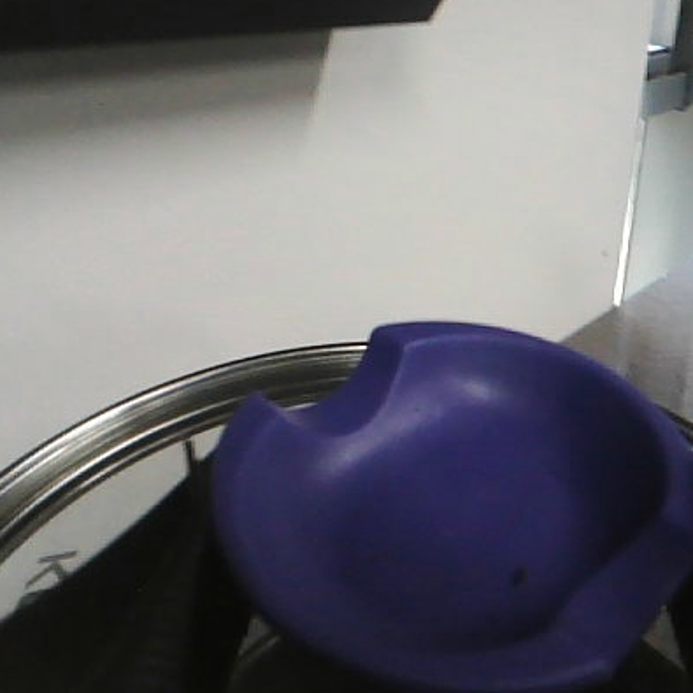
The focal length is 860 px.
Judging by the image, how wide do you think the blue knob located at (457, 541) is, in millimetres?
60 mm
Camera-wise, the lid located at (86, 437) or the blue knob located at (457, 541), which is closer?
The blue knob
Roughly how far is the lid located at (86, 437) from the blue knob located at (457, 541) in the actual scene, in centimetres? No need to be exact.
10 cm
